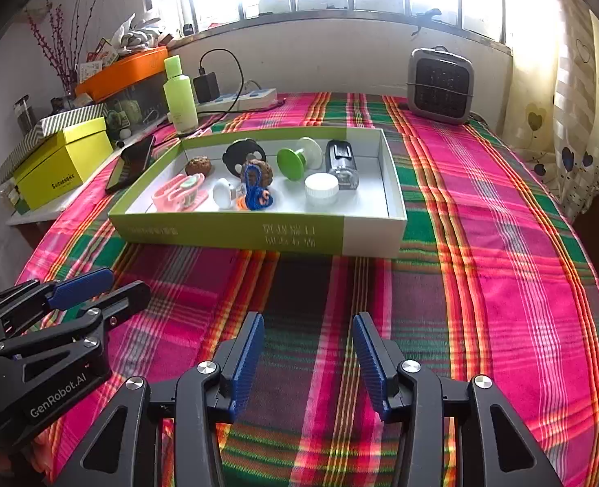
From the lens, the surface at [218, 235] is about 17.0 centimeters away.
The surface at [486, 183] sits 21.8 centimeters from the camera.
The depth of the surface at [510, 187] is 21.3 centimeters.
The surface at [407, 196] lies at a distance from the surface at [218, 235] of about 16.1 centimeters.
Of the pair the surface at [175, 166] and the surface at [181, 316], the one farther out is the surface at [175, 166].
